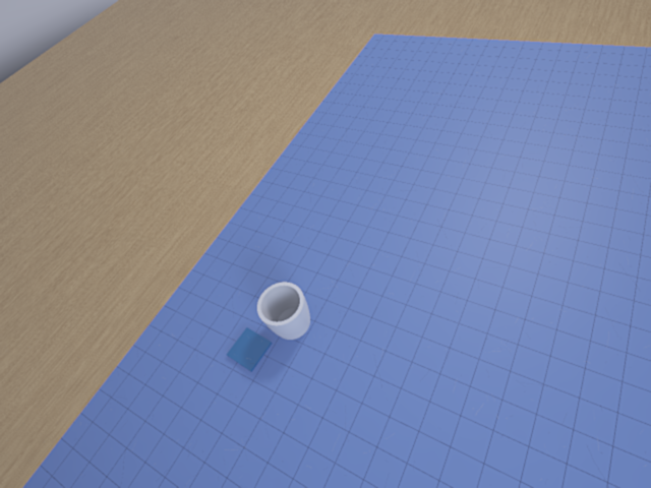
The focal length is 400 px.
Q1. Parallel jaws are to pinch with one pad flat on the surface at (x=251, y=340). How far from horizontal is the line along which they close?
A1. around 90 degrees

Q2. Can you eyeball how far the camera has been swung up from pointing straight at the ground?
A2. around 38 degrees

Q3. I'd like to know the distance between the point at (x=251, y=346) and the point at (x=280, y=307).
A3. around 7 cm

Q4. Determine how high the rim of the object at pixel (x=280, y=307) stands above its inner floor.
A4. around 6 cm

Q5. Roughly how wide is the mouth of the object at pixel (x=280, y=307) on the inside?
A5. around 5 cm

